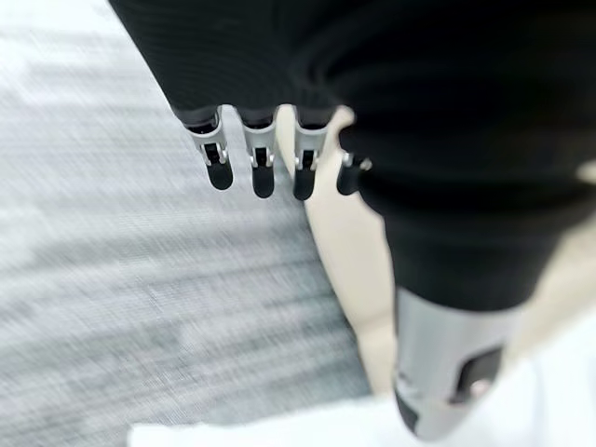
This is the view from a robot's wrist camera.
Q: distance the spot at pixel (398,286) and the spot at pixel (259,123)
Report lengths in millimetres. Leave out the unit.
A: 90
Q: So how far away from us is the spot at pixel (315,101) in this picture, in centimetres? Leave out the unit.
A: 7.8
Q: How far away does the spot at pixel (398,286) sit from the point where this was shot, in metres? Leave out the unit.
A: 0.070
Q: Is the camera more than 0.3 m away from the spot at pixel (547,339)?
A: no
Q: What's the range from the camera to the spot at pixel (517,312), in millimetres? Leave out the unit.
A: 63
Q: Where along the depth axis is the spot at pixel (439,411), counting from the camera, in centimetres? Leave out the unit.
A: 8.1
